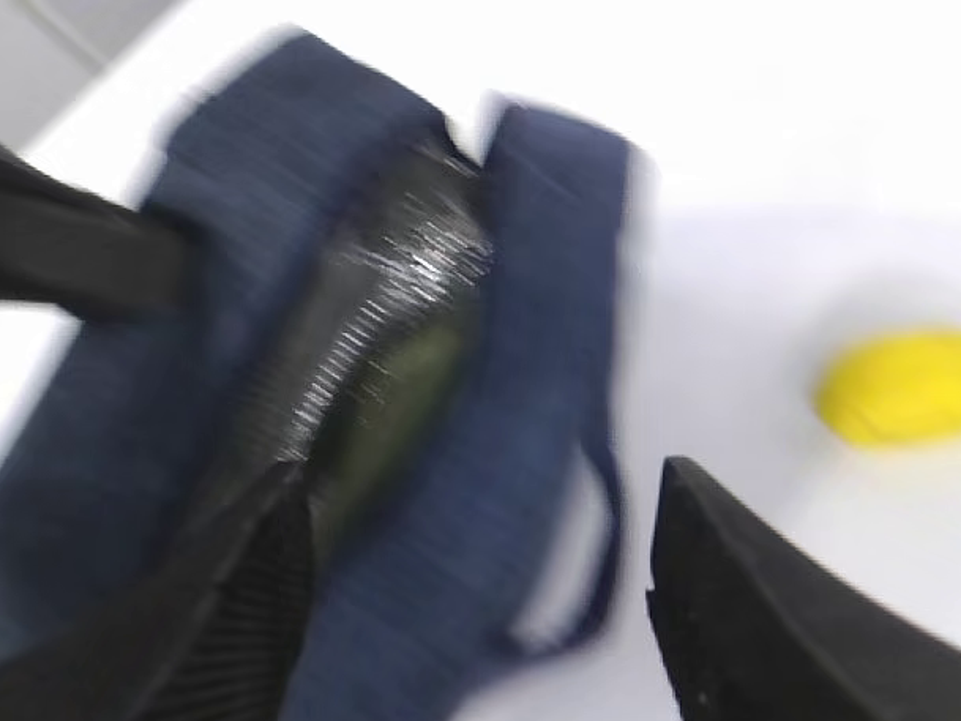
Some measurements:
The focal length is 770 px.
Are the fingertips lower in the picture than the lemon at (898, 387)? yes
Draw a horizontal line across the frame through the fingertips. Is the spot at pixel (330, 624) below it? yes
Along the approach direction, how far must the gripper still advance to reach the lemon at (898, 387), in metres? roughly 0.214 m
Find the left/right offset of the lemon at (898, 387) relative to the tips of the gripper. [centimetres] right 19.8 cm
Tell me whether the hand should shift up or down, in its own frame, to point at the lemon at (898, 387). down
